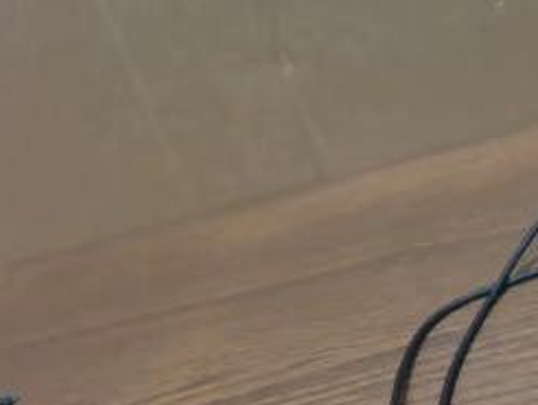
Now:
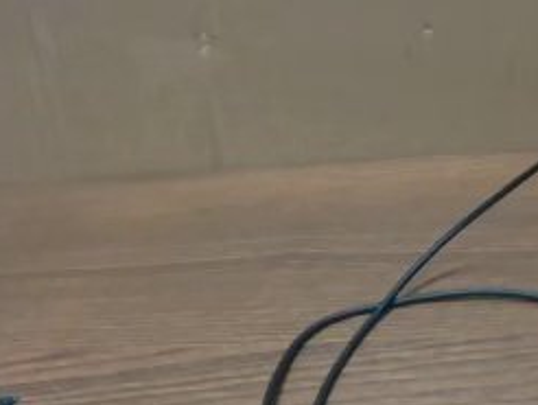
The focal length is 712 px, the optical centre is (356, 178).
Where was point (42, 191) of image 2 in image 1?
[167, 231]
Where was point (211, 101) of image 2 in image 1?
[302, 117]
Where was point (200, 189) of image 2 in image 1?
[308, 203]
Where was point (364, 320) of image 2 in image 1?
[481, 304]
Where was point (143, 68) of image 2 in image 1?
[234, 99]
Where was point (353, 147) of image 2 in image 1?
[448, 134]
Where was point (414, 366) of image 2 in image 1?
[536, 343]
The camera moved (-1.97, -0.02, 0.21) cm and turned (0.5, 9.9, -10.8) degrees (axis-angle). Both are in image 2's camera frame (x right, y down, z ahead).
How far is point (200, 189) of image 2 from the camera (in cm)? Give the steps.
In image 1: (308, 203)
Lens distortion: small
Without the rotation = (308, 203) rotated by (-0.5, -9.9, 10.8) degrees = (178, 188)
Disparity in x = 178 - 200 = -22 px
Pixels from centre = 178 - 356 = -178 px
Depth = (focal length · move right - pixels from centre · move ahead) / disparity = (712 · (-1.97) - (-178) · 0.21) / (-22) = (-1402.64 - (-37.38)) / (-22) = -1365.26 / (-22) = 62.1 cm
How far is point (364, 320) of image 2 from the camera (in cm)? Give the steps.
In image 1: (481, 304)
Lens distortion: small
Without the rotation = (481, 304) rotated by (-0.5, -9.9, 10.8) degrees = (332, 318)
Disparity in x = 332 - 364 = -32 px
Pixels from centre = 332 - 356 = -24 px
Depth = (focal length · move right - pixels from centre · move ahead) / disparity = (712 · (-1.97) - (-24) · 0.21) / (-32) = (-1402.64 - (-5.04)) / (-32) = -1397.6 / (-32) = 43.7 cm
